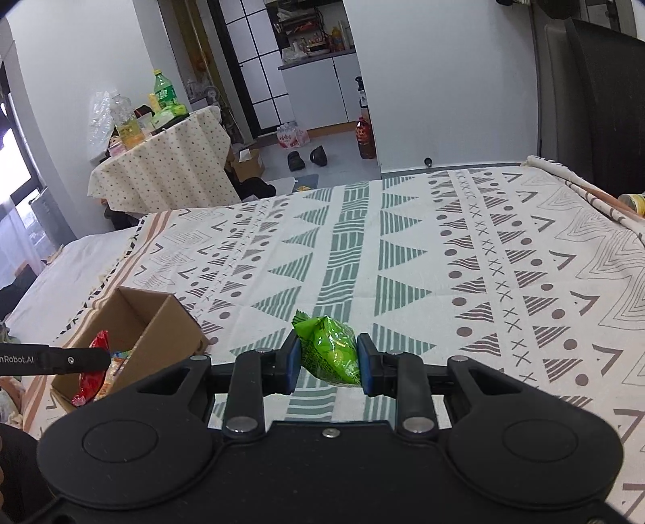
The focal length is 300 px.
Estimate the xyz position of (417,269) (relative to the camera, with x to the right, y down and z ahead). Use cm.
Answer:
(12.1, 0.6, 41.0)

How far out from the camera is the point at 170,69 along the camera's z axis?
1439 millimetres

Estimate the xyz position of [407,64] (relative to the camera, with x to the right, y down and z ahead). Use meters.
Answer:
(0.375, -0.976, 1.197)

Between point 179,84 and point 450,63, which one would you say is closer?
point 450,63

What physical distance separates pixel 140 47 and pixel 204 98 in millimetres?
1582

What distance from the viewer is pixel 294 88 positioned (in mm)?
2442

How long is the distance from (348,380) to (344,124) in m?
2.844

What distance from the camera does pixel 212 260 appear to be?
0.591 m

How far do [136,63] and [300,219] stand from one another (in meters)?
1.736

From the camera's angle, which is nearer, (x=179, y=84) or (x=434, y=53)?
(x=434, y=53)

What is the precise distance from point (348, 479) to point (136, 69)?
2133 mm

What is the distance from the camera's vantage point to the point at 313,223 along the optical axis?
1.933 ft

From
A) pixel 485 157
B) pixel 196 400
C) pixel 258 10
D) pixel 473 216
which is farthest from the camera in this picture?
pixel 258 10

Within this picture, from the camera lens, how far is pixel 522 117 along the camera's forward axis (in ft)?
3.988

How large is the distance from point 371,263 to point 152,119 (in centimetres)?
96.1

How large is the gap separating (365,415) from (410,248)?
267 millimetres

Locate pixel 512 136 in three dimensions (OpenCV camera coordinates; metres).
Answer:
(0.981, -0.697, 1.303)

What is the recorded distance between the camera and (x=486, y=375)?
7.8 centimetres

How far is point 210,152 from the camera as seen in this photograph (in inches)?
38.09

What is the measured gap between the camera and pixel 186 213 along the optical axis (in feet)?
2.701

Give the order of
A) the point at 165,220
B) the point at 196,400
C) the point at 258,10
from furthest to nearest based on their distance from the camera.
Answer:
the point at 258,10 > the point at 165,220 > the point at 196,400

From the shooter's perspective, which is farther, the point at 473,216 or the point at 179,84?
the point at 179,84

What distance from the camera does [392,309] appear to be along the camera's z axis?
0.365 meters
